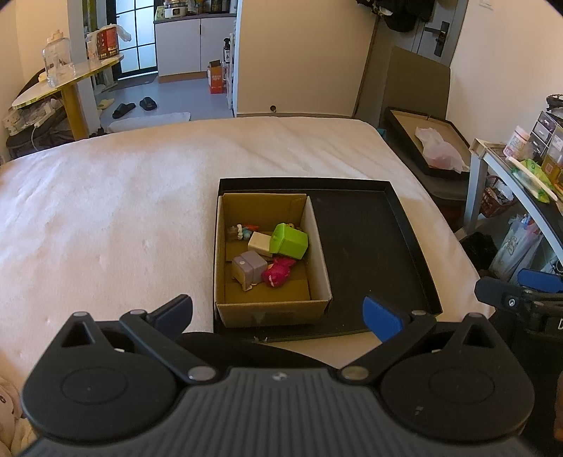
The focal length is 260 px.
1. Where would the matte black tray @ (366, 246) land, bottom or top, once the image is given a quarter-turn clockwise?
(A) top
(B) bottom
B
2. Suppose another picture is butted against this photo's left edge. Is the matte black tray @ (366, 246) nearer that shared border than the opposite edge?
(A) yes
(B) no
B
